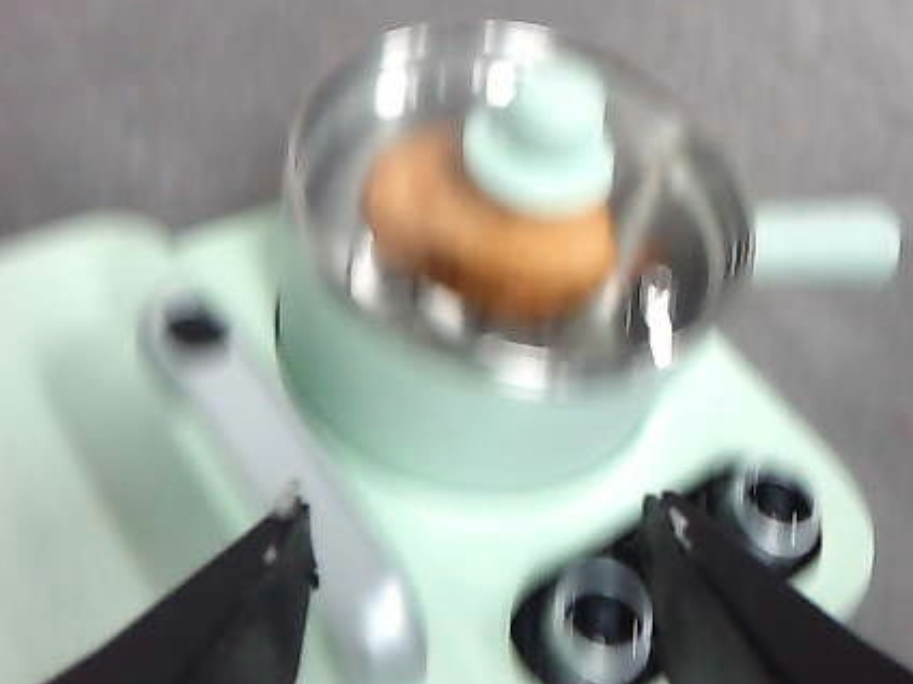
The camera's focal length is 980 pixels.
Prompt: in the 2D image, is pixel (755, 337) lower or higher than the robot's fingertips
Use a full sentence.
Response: In the 2D image, pixel (755, 337) appears higher than the robot's fingertips.

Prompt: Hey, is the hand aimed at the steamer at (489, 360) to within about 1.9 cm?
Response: No.

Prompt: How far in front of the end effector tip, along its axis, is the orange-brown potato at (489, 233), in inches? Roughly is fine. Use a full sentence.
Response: Along where the gripper points, the separation between its tips and the orange-brown potato at (489, 233) is 8 in.

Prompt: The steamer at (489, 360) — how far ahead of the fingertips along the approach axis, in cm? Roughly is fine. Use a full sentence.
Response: The gripper's remaining advance to be level with the steamer at (489, 360) is 15 cm.

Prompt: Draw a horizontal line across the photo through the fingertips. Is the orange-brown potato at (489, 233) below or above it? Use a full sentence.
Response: In the photo, the orange-brown potato at (489, 233) is above the fingertips.

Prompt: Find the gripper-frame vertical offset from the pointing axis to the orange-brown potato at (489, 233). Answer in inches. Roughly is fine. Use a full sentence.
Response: In gripper coordinates, the vertical correction needed to align with the orange-brown potato at (489, 233) is 1 in down.

